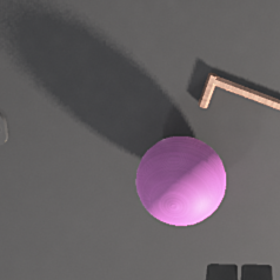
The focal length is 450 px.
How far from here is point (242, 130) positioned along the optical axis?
0.954ft

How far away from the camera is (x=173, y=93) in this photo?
29.1cm

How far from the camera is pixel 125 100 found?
302 mm

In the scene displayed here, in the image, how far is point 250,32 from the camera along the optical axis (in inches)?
10.31

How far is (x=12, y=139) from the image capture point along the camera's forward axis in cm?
33.7

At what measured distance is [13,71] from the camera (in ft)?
1.022

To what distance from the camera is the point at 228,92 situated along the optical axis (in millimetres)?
282

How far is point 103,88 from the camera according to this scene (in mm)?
302
